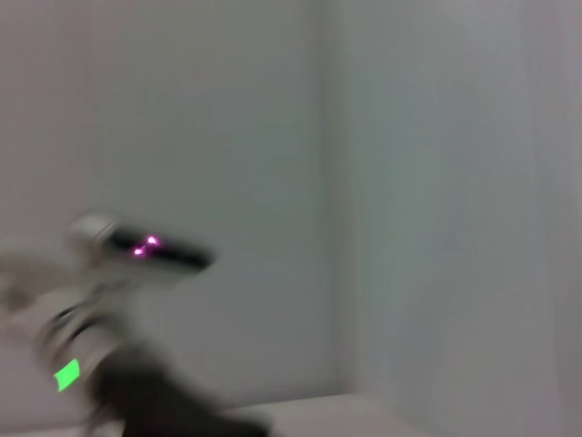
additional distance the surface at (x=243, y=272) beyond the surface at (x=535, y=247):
22 cm
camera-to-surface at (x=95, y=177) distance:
64 cm
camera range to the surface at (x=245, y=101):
74 cm
